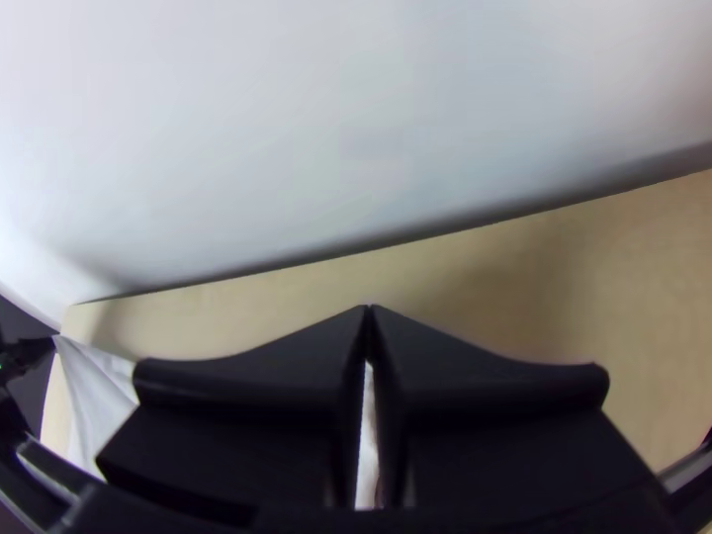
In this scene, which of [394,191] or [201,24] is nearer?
[201,24]

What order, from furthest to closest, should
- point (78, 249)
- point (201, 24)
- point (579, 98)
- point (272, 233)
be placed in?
point (78, 249)
point (272, 233)
point (579, 98)
point (201, 24)

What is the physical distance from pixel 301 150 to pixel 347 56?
0.079 metres

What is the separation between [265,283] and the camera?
0.308 metres

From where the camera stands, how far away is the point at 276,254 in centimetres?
34.2

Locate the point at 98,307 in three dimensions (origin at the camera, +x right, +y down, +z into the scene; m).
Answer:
(-0.474, 0.090, 0.493)

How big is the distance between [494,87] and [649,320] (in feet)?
0.561

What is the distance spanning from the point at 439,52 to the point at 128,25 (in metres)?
0.191

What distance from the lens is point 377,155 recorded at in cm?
22.7

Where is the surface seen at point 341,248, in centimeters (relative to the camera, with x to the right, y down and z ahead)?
(-1.4, -1.7, 32.4)

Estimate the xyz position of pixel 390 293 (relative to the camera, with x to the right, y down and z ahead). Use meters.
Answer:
(0.024, 0.019, 0.241)

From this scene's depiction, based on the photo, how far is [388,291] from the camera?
24.3 centimetres

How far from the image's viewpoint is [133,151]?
0.737 feet

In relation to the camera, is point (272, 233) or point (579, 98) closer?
point (579, 98)

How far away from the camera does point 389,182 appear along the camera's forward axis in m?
0.247

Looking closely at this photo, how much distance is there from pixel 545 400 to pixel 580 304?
0.172 m

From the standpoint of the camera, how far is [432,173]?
23.7 centimetres

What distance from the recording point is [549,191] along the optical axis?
23.9 centimetres

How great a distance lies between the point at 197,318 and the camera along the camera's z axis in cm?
33.1

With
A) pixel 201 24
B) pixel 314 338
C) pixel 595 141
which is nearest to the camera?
pixel 314 338

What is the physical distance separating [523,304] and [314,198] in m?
0.175

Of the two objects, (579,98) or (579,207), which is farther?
(579,207)

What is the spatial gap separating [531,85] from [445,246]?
0.126 meters
